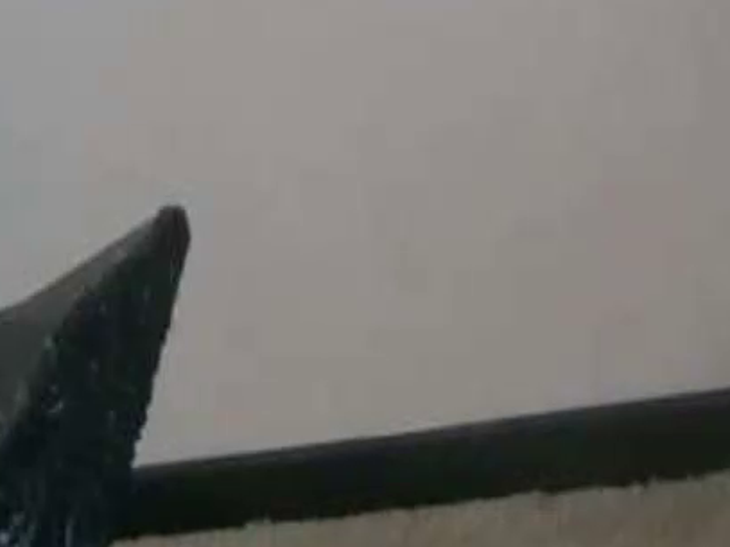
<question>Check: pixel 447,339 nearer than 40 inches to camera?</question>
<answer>Yep.</answer>
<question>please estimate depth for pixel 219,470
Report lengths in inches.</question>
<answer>~28.6 inches.</answer>
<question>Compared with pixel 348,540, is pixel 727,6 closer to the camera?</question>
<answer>Yep.</answer>
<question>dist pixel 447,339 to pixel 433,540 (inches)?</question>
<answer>~4.9 inches.</answer>
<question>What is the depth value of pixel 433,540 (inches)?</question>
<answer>~27.0 inches.</answer>
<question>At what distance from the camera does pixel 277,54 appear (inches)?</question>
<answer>~21.7 inches.</answer>
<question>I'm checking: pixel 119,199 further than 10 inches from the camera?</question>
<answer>Yep.</answer>
